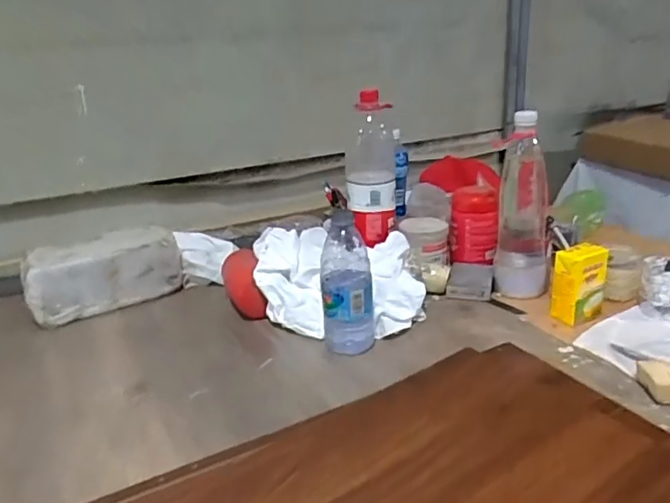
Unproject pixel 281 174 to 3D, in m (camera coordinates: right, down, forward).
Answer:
(-0.125, -0.178, 1.308)

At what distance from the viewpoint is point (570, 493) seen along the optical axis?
0.47 meters

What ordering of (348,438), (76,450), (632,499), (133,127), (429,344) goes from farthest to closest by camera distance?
(133,127) → (429,344) → (76,450) → (348,438) → (632,499)

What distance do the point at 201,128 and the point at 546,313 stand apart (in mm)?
884

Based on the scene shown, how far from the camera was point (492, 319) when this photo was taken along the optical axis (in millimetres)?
830

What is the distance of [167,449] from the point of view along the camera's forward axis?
1.949 feet

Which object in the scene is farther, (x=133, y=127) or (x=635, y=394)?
(x=133, y=127)

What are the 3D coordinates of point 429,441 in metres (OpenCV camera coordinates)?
(0.089, 0.179, 0.531)

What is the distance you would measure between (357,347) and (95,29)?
82.6 cm

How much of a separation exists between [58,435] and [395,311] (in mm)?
449

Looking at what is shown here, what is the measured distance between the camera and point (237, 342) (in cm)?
79.7

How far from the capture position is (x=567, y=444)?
1.714 feet

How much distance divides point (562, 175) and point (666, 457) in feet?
4.84

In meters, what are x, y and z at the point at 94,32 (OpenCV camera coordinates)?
(-0.472, -0.431, 1.112)

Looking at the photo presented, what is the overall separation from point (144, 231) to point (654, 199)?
1219 mm

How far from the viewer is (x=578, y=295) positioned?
78.6cm

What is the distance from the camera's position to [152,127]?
126.8cm

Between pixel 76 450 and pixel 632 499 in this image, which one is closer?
pixel 632 499

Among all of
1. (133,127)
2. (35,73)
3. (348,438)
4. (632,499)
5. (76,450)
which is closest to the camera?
(632,499)

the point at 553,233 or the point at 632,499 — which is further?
the point at 553,233

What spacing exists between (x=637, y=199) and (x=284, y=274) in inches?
41.20

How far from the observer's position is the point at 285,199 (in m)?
1.33

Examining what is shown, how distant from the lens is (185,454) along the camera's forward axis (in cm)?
57.9
